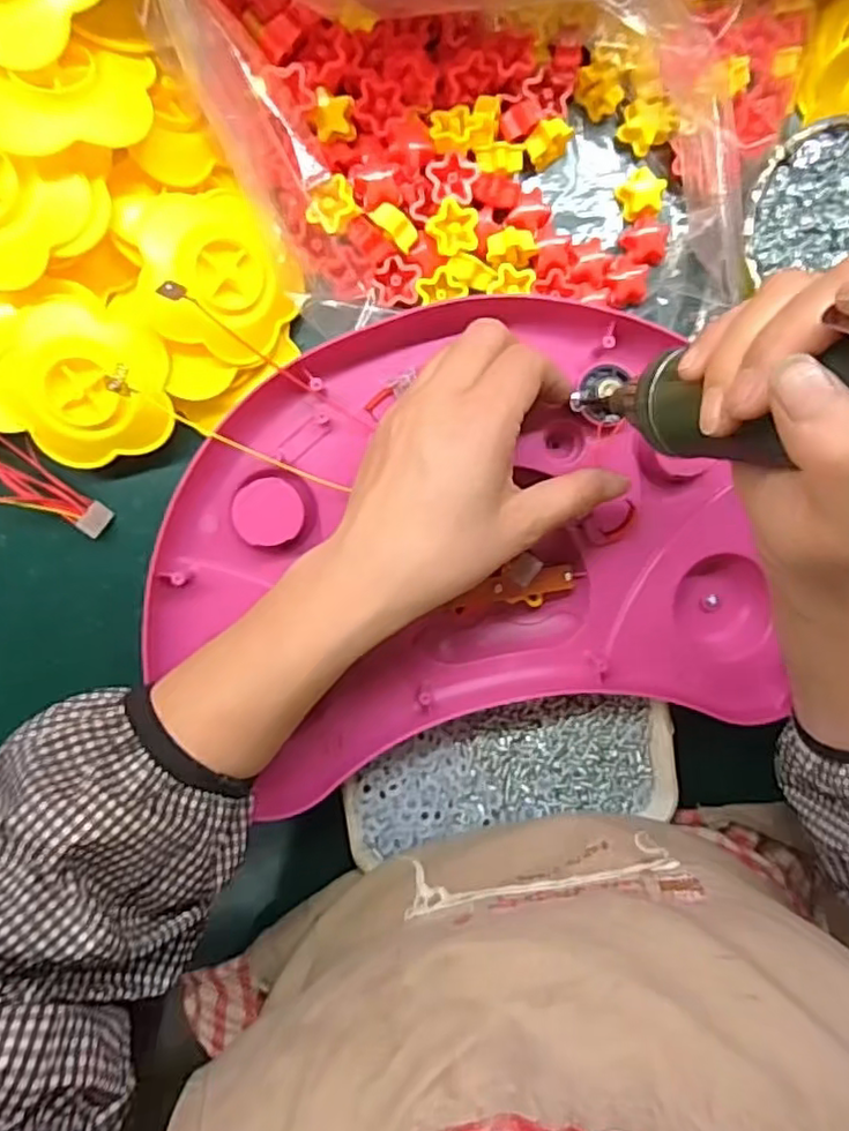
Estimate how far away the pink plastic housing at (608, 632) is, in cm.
36.2
